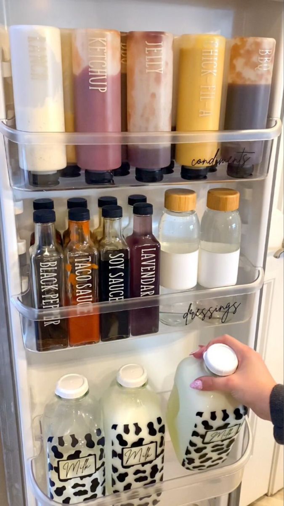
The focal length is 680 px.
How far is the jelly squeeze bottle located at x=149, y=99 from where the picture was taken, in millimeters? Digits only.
879
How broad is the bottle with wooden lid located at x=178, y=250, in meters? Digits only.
0.053
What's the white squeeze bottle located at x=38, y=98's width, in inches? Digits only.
2.3
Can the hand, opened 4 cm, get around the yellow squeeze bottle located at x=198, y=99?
no
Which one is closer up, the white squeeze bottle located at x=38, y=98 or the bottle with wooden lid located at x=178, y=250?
white squeeze bottle
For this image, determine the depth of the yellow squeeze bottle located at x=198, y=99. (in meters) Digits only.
0.903
